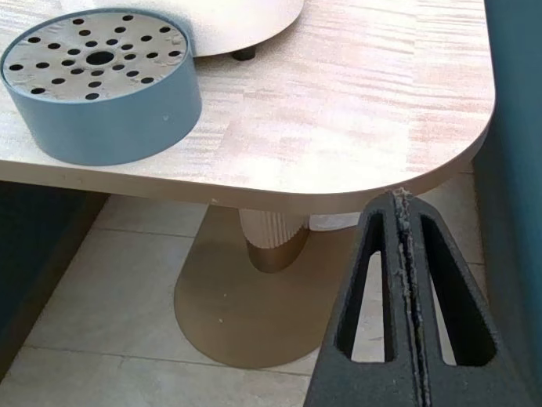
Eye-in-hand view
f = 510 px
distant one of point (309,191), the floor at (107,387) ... the floor at (107,387)
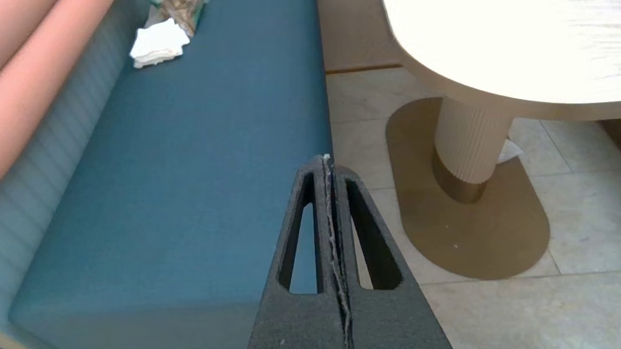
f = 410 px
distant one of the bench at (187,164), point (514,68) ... the bench at (187,164)
